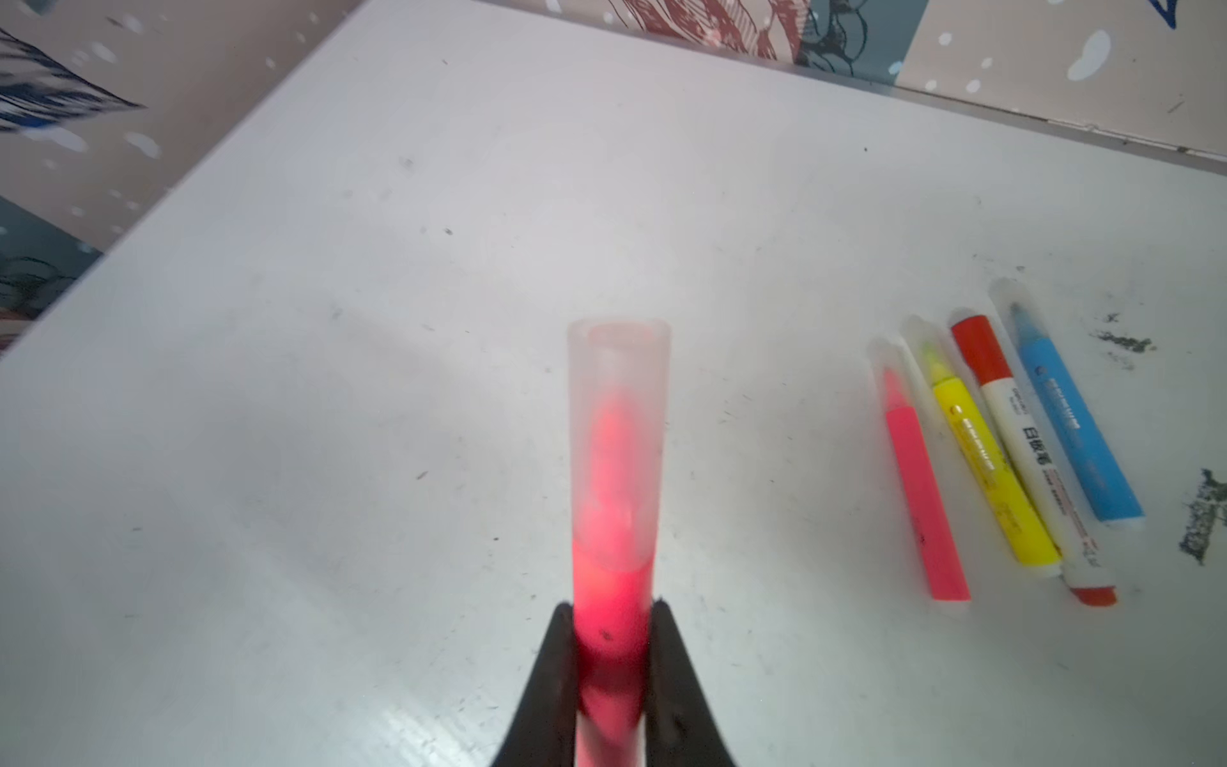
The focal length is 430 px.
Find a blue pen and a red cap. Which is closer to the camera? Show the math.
Blue pen: at (1114, 502), depth ≈ 21.2 cm
Red cap: at (973, 331), depth ≈ 25.2 cm
Compare the depths: 21.2 < 25.2
Answer: blue pen
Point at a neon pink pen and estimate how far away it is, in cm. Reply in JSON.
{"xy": [939, 552], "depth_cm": 21.5}
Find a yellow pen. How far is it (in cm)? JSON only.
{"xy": [1016, 515], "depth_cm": 21.6}
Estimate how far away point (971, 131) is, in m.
0.32
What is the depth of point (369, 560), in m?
0.27
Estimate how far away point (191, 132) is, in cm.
48.9
